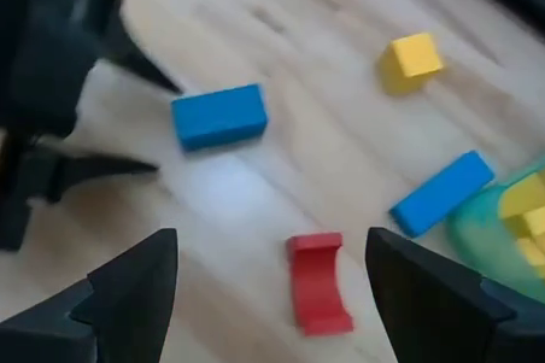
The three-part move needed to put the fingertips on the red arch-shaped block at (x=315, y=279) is 43 mm to the right, 95 mm down and 120 mm forward.
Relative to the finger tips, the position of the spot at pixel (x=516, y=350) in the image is lower.
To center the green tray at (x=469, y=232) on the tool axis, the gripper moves 145 mm to the right and 67 mm down.
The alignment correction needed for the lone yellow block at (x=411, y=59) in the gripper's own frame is 115 mm to the right and 38 mm up.
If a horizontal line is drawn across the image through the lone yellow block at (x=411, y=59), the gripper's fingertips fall below it.
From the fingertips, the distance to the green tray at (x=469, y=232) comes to 207 mm.
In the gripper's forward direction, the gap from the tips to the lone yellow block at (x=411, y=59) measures 191 mm.
